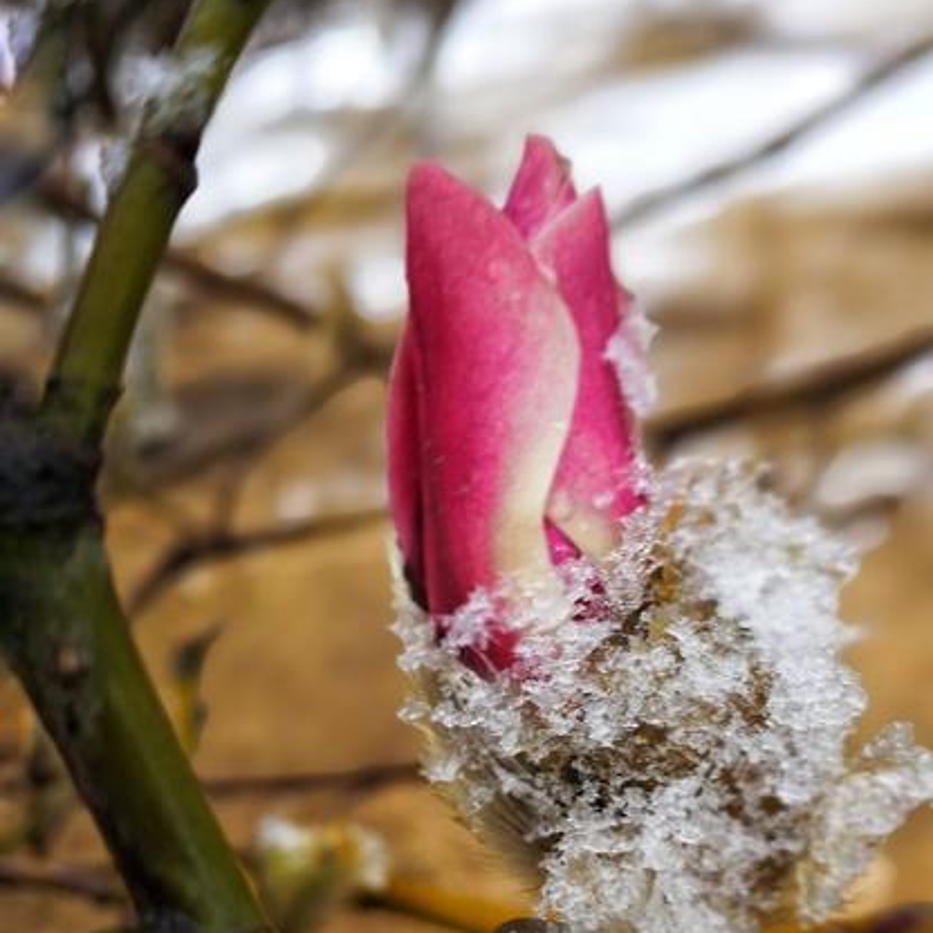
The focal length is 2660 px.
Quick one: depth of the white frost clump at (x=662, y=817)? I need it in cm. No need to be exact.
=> 20 centimeters
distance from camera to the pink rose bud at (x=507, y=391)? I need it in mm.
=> 198 millimeters
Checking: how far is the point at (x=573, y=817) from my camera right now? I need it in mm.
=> 200 millimeters
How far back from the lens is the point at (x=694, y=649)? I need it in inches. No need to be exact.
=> 8 inches
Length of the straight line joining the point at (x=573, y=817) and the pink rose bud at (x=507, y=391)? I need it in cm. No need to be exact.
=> 3 centimeters
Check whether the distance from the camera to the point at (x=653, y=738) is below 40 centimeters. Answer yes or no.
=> Yes
